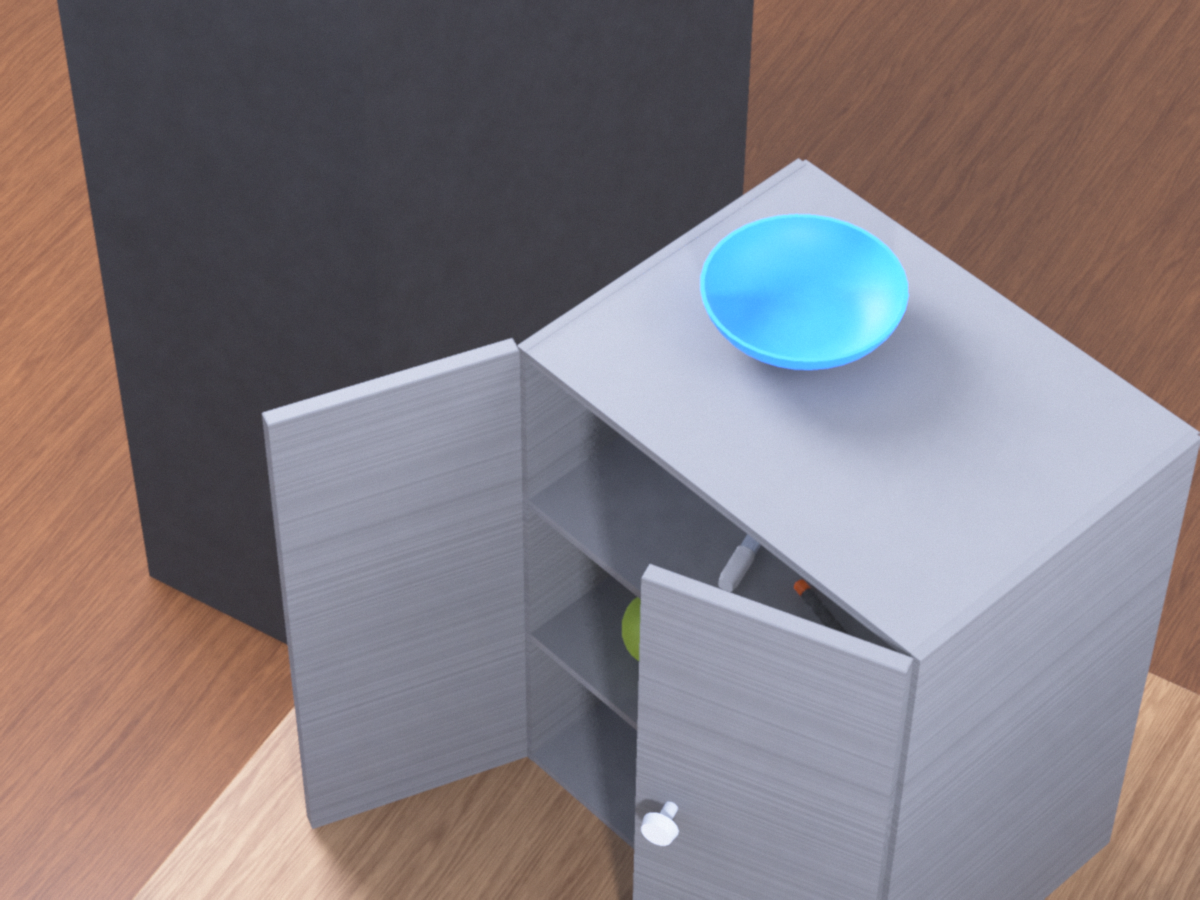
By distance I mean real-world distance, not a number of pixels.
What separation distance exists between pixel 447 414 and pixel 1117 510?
1.608ft

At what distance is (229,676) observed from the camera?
12.308 feet

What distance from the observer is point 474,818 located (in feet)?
8.421

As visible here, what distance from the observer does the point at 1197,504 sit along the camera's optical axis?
12.953 ft

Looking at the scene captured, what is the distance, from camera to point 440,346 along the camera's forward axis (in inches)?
133.63

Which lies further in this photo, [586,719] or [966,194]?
[966,194]

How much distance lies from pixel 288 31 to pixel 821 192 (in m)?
0.826

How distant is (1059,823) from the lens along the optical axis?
2436 mm

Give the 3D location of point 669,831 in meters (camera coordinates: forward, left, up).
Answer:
(2.247, -0.051, -0.279)

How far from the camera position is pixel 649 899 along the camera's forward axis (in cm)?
237.4

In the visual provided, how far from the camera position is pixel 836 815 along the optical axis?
7.180 ft

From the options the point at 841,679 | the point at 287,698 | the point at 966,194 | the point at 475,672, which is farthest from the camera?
the point at 966,194

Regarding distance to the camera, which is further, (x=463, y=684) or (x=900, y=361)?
(x=463, y=684)

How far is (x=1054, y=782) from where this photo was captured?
237.3cm

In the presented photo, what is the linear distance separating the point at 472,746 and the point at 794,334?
52.4 cm

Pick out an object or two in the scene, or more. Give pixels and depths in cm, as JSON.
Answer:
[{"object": "bowl", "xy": [804, 291], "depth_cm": 227.2}]

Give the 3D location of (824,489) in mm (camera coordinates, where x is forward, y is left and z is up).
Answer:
(2148, -157, -28)

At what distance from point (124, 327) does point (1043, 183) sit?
4.800ft
